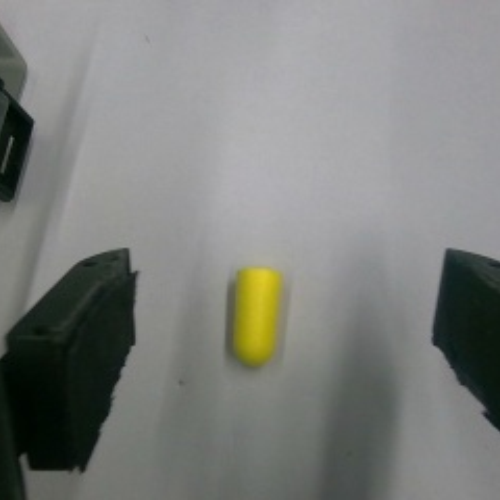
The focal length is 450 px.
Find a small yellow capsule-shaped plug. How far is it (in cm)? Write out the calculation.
Pixel: (257, 315)
Edge pixels: (255, 267), (255, 367)
Span in pixels = 367 - 267 = 100 px
Real span ≈ 2.6 cm
Distance = focal length · real span / span in pixels = 450 · 2.6 / 100 = 11.7 cm
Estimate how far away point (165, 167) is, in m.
0.141
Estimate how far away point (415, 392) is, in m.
0.121
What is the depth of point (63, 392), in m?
0.064
